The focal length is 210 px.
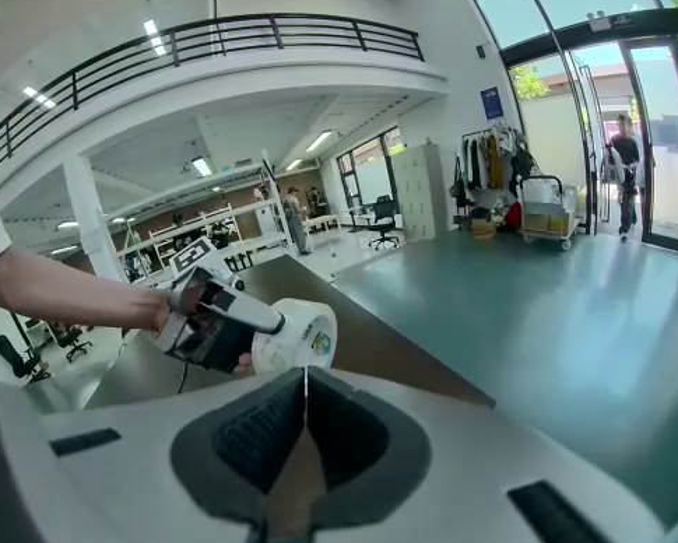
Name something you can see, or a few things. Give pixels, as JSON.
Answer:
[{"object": "tape roll", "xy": [302, 333]}]

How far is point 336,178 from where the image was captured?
516.5cm

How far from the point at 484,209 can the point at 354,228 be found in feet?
11.026

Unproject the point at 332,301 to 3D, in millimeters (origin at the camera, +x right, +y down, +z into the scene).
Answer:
(-19, 88, 613)

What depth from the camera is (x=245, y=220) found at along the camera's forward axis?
18.377 ft

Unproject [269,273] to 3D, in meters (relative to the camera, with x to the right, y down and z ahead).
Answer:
(-0.340, 0.012, 0.990)

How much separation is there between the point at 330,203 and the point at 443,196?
2.857 metres

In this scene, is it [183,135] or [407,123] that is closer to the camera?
[183,135]

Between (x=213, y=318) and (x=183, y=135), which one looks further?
(x=183, y=135)

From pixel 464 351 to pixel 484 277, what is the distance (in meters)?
1.056

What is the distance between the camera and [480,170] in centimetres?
267.8

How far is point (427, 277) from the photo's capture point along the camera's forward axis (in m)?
2.294

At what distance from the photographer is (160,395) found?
0.326 m

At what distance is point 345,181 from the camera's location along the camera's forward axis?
205.08 inches

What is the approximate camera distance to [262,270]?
3.473 feet

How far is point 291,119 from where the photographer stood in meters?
3.134

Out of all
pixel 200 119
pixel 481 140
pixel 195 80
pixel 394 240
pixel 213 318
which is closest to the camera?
pixel 213 318

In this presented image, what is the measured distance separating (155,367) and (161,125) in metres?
2.515
